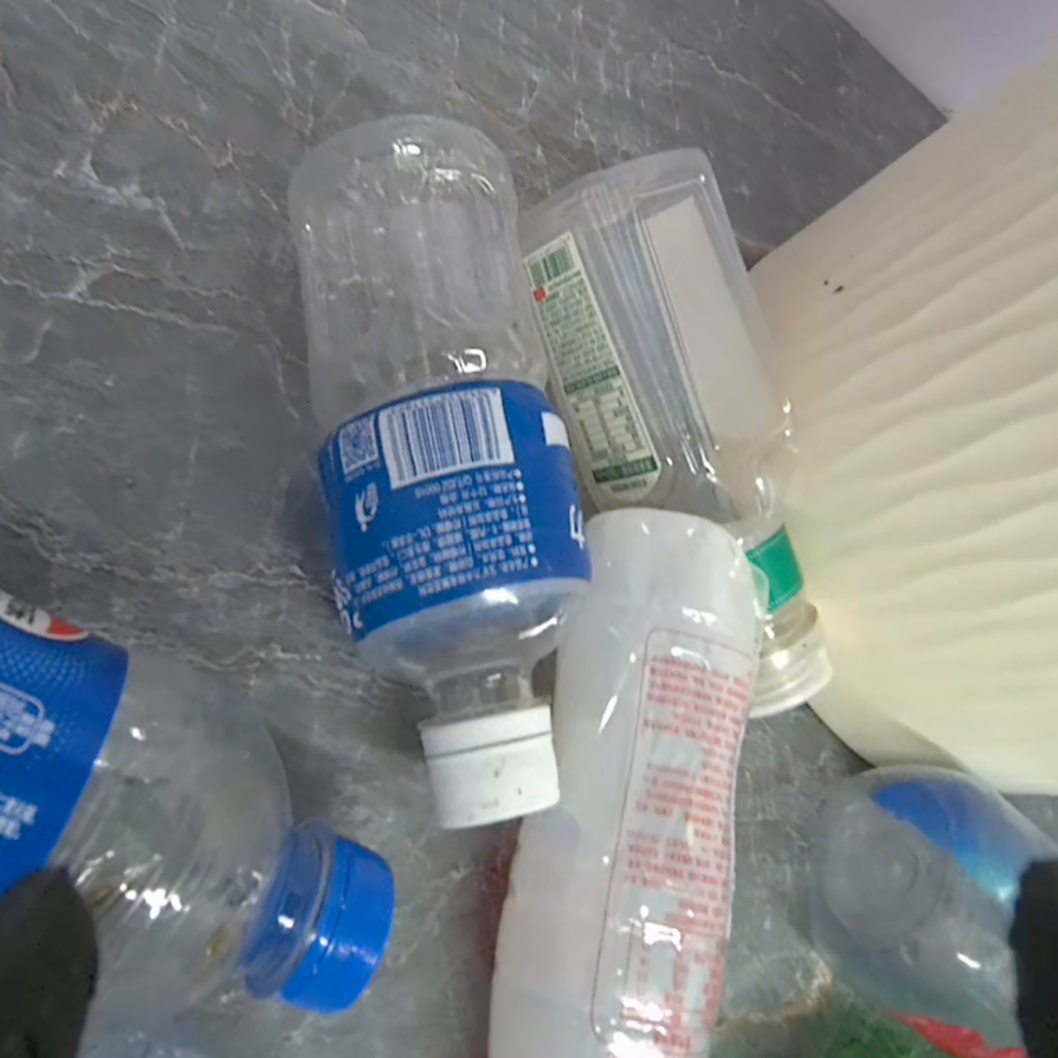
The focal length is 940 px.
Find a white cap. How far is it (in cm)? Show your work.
Position in the image: (490, 756)
Edges: (431, 778), (554, 756)
Apparent span = √((554 - 431)² + (778 - 756)²) = 125 px
True span ≈ 2.8 cm
Distance = focal length · true span / apparent span = 940 · 2.8 / 125 = 21.1 cm
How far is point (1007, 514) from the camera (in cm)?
25.1
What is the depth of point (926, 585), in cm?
27.5
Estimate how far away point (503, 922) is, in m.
0.23
